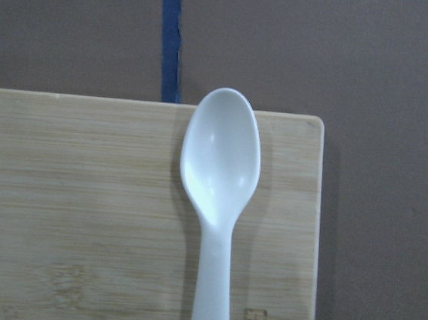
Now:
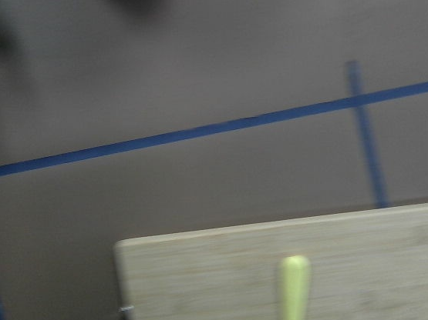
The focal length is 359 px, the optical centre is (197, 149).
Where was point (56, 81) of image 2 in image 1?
out of view
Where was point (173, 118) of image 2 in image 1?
out of view
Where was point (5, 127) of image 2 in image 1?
out of view
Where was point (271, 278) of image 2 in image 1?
out of view
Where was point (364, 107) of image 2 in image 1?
out of view
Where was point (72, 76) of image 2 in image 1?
out of view
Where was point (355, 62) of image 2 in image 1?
out of view
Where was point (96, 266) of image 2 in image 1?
out of view
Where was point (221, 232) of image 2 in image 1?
out of view
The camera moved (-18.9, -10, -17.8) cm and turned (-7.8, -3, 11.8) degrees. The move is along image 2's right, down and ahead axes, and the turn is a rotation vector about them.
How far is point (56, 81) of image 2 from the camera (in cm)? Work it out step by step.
In image 1: out of view, so can't triangulate
Estimated depth ≈ 35.1 cm
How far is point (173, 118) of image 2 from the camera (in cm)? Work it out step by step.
In image 1: out of view, so can't triangulate
Estimated depth ≈ 35.0 cm
